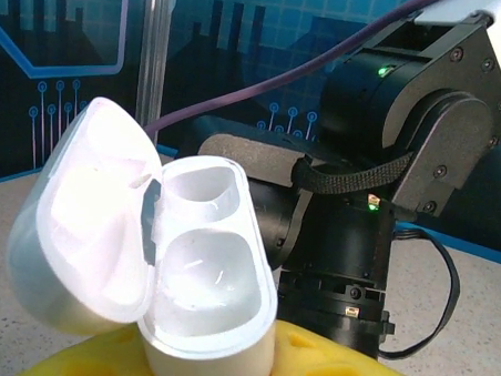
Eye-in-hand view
**Which side edge of the image is the lid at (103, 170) close to, left or right?**
Left.

**What sign is the lid's horizontal offset from centre if rightward counts as positive, positive or negative?**
Negative.

**Moving sideways at a steady speed, the white charging case at (105, 256) would exit the picture quickest by heading which way, left or right?**
Left.

